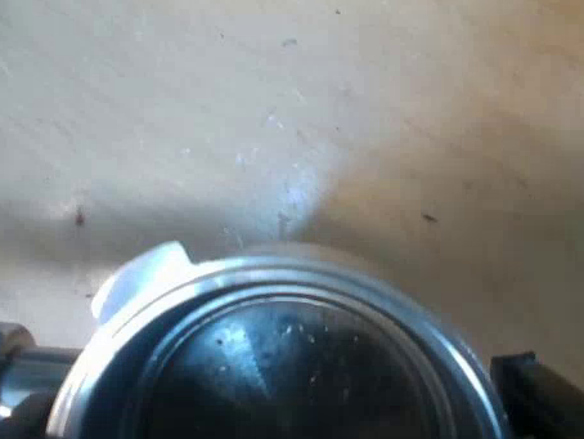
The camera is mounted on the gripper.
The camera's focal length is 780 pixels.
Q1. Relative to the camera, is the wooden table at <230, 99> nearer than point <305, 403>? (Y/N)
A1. N

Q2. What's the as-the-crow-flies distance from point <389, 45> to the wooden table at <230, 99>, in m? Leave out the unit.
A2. 0.05

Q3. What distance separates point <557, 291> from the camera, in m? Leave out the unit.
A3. 0.21

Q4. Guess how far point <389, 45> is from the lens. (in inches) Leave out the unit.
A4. 8

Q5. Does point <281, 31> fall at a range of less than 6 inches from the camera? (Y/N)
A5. N

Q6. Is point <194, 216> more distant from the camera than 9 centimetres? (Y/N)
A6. Y

